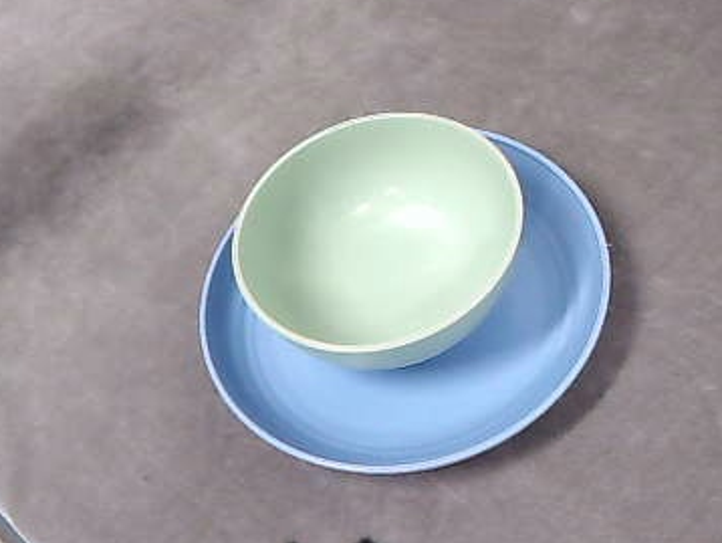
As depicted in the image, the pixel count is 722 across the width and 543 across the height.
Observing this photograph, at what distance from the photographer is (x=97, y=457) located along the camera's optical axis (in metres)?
0.45

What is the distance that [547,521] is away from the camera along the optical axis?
0.38 metres

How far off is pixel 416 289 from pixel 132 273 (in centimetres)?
16.9

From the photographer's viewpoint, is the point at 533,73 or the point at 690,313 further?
the point at 533,73

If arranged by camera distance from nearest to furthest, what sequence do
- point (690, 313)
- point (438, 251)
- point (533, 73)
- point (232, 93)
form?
point (690, 313) < point (438, 251) < point (533, 73) < point (232, 93)

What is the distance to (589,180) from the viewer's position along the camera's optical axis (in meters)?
0.48

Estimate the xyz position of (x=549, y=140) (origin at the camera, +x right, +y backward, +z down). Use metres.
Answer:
(0.102, -0.505, -0.070)

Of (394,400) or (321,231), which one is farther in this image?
(321,231)

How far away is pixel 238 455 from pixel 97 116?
0.27 m

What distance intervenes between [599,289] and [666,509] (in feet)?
0.35

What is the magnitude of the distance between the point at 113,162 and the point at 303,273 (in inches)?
7.00

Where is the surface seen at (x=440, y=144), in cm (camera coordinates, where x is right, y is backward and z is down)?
(3.8, -45.1, -6.1)

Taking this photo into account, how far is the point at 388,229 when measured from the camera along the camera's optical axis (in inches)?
18.70

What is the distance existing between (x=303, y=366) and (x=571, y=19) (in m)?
0.27

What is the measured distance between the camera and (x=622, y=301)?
439mm

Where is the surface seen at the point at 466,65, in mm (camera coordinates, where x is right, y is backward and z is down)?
(62, -551, -120)

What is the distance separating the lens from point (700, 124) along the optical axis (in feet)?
1.60

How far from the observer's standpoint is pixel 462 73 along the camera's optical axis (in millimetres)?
548

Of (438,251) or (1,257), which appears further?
(1,257)

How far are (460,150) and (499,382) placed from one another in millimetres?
113

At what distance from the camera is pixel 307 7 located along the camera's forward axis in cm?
61.1

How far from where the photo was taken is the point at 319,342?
1.392 feet

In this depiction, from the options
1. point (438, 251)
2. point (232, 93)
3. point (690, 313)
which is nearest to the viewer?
point (690, 313)
